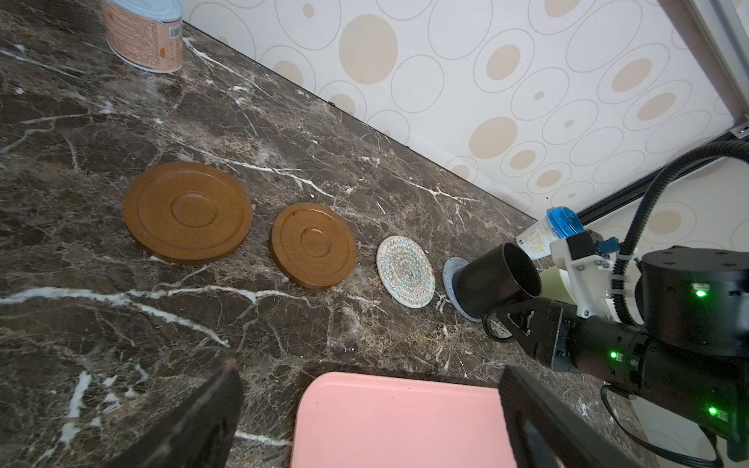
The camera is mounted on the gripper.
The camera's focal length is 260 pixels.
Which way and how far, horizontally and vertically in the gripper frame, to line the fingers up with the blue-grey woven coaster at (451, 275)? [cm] 13.3 cm right / 16.6 cm down.
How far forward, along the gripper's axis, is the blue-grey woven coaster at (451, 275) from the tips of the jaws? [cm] 29.6 cm.
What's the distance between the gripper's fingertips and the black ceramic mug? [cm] 31.8 cm.
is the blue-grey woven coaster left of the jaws No.
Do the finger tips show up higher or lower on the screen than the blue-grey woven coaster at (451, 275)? Lower.
